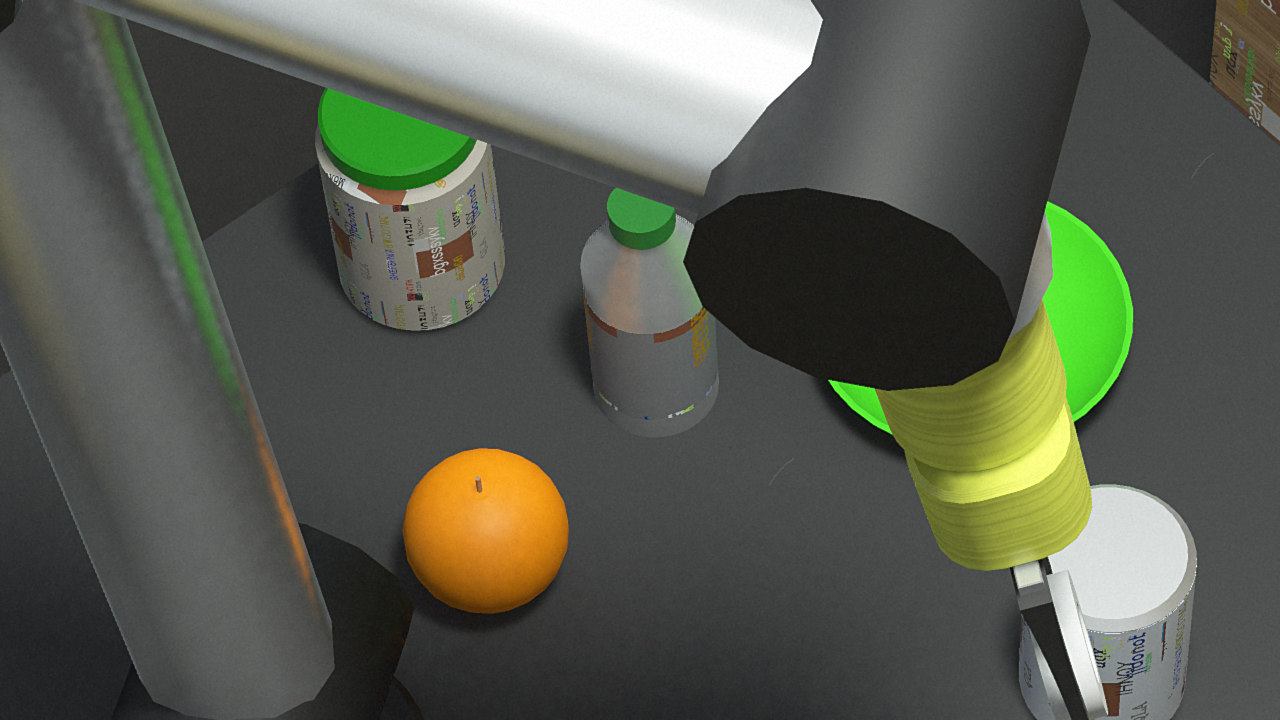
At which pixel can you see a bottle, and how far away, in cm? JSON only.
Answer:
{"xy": [647, 321], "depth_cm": 205.3}

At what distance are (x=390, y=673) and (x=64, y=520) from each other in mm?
241

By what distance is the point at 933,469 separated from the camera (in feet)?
5.226

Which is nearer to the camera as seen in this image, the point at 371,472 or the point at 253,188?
the point at 371,472

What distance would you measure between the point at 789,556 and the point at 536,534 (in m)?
0.127

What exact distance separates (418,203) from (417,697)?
22.4 centimetres

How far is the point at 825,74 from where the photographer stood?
1443mm

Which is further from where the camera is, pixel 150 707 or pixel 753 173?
pixel 150 707

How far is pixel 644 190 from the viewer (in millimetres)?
1478

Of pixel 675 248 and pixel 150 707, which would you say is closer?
pixel 150 707

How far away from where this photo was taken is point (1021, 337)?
1.542 meters

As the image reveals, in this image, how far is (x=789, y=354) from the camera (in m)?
1.496

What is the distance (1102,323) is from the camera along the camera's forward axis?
7.007 feet

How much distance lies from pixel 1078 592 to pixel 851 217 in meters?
0.557

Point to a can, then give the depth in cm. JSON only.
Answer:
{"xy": [1127, 604], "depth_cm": 194.3}

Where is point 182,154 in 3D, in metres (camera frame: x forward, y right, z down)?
(2.631, -0.263, -0.118)

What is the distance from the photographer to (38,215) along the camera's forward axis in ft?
5.256

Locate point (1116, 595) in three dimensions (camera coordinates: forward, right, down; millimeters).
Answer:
(1945, 202, 100)

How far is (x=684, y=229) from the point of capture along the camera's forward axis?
2052 mm
